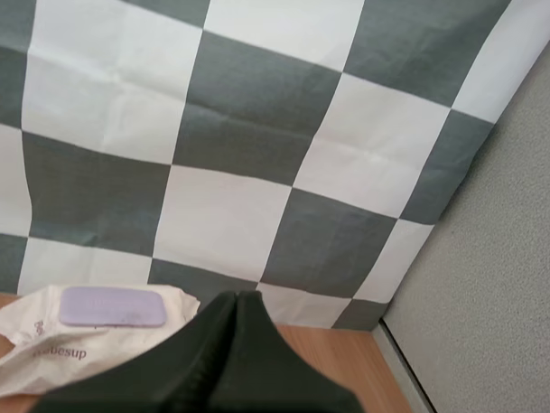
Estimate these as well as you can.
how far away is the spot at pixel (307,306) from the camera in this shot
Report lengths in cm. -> ~57 cm
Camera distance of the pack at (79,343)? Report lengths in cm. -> ~36 cm
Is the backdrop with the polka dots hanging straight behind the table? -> The backdrop doesn't have polka dots; it has a checked pattern of dark grey and white.
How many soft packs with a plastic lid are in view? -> There is one soft pack with a plastic lid.
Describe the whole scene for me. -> A large checked sheet hangs behind a wood-coloured surface, with a plain grey panel on the right. A pale soft pack lies at the lower left, and a dark pointed shape, probably part of the gripper, pokes up from the bottom edge.
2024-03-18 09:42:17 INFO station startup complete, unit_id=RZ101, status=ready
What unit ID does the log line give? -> RZ101
